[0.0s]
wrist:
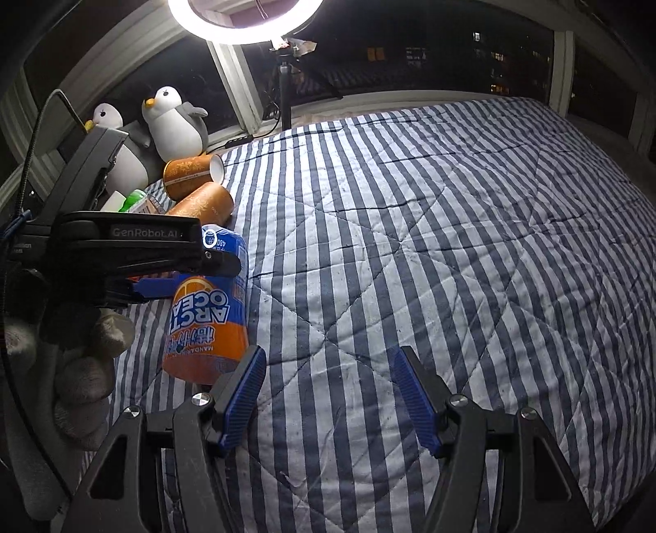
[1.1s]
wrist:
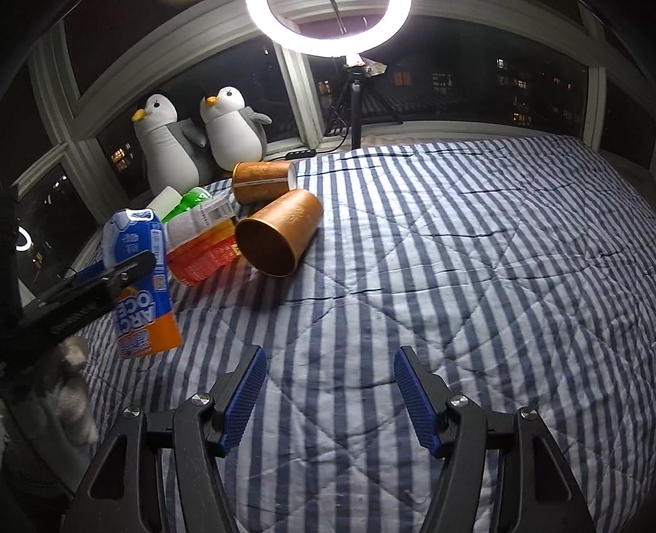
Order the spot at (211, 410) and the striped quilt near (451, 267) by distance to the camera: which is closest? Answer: the spot at (211, 410)
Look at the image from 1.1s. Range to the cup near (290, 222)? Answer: 23.4 centimetres
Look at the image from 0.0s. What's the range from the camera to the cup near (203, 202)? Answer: 24.1 centimetres
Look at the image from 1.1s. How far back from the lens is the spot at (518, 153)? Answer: 33.3 centimetres
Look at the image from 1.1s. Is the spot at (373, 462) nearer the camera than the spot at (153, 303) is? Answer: yes
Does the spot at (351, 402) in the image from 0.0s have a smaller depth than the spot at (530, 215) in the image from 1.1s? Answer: yes
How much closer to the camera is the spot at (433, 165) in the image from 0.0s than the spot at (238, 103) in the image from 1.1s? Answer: 12.5 centimetres
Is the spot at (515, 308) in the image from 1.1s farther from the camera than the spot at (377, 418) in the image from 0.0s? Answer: yes
